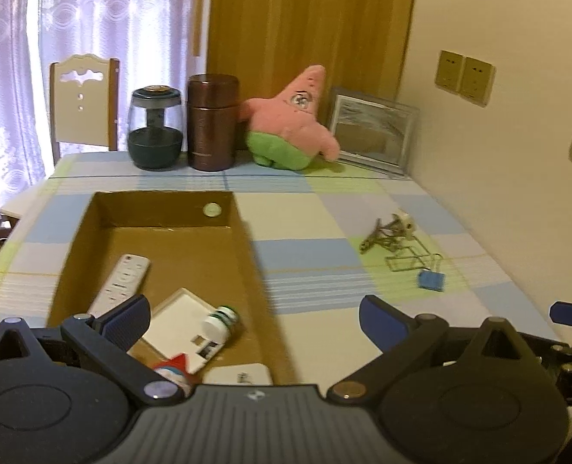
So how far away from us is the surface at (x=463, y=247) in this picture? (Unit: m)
0.547
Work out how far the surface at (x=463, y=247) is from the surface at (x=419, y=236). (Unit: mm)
96
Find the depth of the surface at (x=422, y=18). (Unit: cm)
62.1
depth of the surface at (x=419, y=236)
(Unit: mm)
555
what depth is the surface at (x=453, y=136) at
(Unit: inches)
24.2
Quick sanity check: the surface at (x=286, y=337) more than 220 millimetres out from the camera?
Yes.
